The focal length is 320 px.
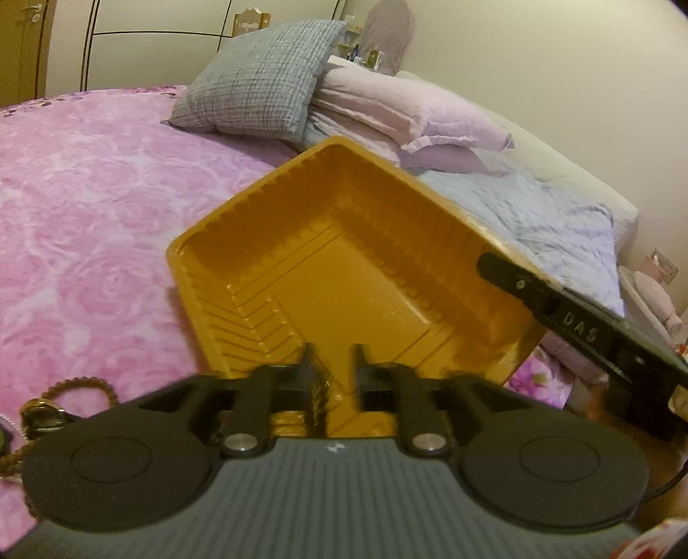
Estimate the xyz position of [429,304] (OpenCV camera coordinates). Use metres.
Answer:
(0.077, 0.026, 0.254)

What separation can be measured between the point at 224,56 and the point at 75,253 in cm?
62.7

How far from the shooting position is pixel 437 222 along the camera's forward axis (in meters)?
0.239

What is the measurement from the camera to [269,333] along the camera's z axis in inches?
10.72

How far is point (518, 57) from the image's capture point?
115.4cm

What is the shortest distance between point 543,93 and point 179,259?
165.5 cm

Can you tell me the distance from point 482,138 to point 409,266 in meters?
0.544

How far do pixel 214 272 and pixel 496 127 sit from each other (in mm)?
742

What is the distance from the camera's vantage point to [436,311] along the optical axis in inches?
9.79

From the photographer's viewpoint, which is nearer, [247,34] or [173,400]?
[173,400]

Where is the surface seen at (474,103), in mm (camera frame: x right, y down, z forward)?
(735, -895, 1418)

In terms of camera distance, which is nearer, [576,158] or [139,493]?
[139,493]

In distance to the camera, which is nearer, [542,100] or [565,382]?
[565,382]

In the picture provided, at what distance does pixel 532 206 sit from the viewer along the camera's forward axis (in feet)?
1.898

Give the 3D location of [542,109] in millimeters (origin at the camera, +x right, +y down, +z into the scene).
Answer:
(989, -778, 1151)

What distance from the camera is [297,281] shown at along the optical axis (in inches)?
11.68

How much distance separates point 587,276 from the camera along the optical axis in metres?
0.361

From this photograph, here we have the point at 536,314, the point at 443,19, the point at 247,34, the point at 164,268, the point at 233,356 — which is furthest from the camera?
the point at 443,19

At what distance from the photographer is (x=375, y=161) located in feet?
0.903

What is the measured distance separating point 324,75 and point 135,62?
1605 mm

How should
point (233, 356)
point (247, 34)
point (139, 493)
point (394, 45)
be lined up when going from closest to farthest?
point (139, 493) < point (233, 356) < point (247, 34) < point (394, 45)

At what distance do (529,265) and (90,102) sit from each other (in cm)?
116.9

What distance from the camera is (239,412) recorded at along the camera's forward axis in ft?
0.232
